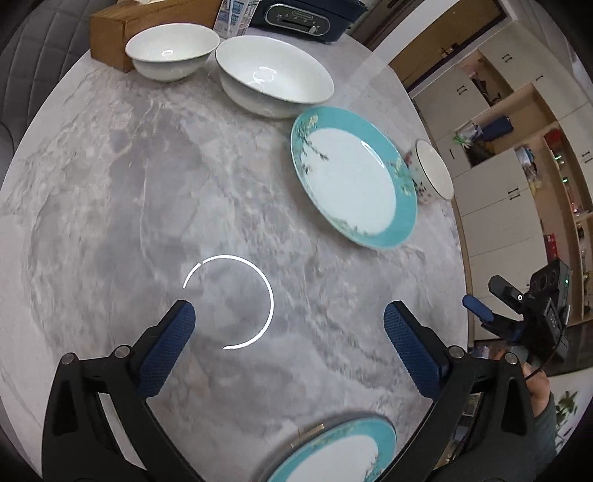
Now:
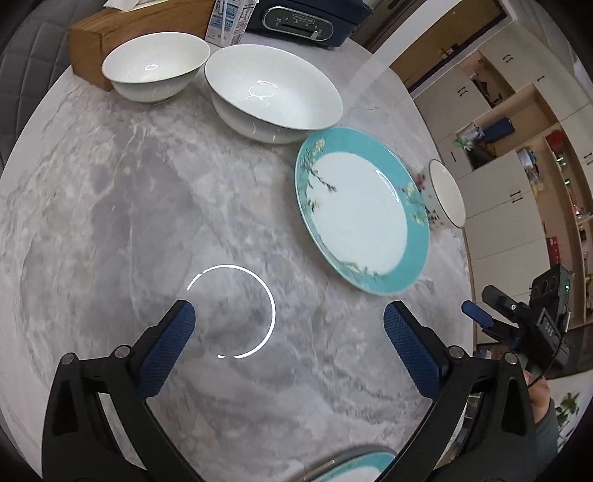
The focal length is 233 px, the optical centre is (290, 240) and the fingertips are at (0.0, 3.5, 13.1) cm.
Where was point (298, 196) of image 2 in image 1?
[293, 160]
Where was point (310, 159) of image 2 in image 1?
[304, 131]
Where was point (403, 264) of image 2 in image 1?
[392, 228]
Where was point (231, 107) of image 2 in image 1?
[237, 83]
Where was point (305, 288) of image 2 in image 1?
[299, 239]
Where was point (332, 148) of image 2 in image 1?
[325, 124]
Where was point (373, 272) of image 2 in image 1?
[362, 232]
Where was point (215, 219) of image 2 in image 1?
[220, 175]
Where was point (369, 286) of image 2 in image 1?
[359, 240]
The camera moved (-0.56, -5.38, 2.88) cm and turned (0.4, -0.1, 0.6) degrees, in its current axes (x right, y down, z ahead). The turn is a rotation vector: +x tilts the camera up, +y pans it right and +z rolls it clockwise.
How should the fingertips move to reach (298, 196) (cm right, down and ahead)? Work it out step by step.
Same point in image 1: (293, 160)
Lens distortion: too large to triangulate
Estimated depth ≈ 23.1 cm
Right of the camera = (x − centre x) × depth / focal length = (298 − 290) × 23.1 / 233 = 0.8 cm
Down from the camera = (y − centre y) × depth / focal length = (196 − 240) × 23.1 / 233 = -4.4 cm
Offset = (right, down, depth) − fingertips = (0.8, -4.4, 23.1) − (0.0, 3.5, 13.1) = (0.8, -7.9, 10.0) cm
If I closed now, would that point be between the fingertips? no
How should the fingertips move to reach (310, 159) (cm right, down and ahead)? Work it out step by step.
Same point in image 1: (304, 131)
Lens distortion: too large to triangulate
Estimated depth ≈ 29.1 cm
Right of the camera ≈ 2.6 cm
Down from the camera ≈ -10.5 cm
Offset = (right, down, depth) − fingertips = (2.6, -10.5, 29.1) − (0.0, 3.5, 13.1) = (2.6, -14.0, 16.0) cm
If I closed now, would that point be between the fingertips? no
